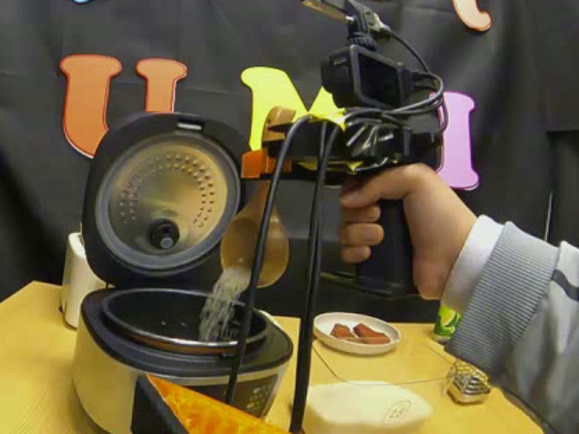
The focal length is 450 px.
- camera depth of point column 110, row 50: 91.7 centimeters
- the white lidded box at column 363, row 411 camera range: 53.0 centimeters
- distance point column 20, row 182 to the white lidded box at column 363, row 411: 88.2 centimeters
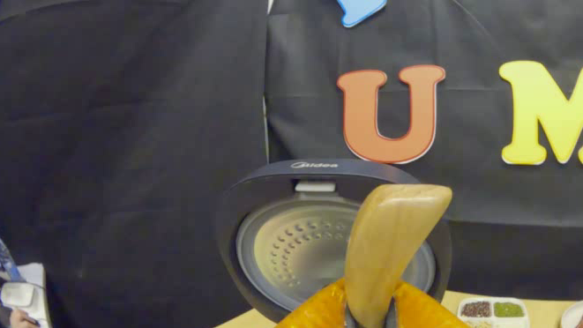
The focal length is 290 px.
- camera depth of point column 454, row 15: 60.4 centimeters
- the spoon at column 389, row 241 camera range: 9.0 centimeters
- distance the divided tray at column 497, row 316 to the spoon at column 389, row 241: 60.8 centimeters
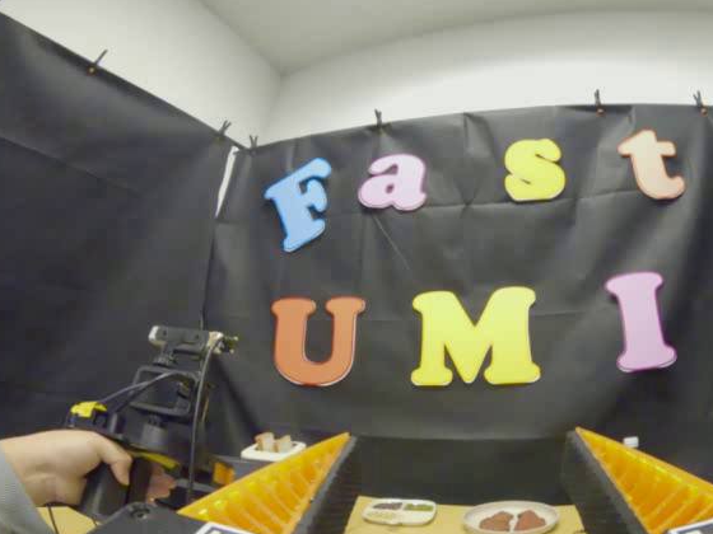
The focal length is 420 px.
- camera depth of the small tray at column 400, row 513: 78.6 centimeters
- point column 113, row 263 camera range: 124.8 centimeters
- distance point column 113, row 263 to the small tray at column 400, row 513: 123.1 centimeters
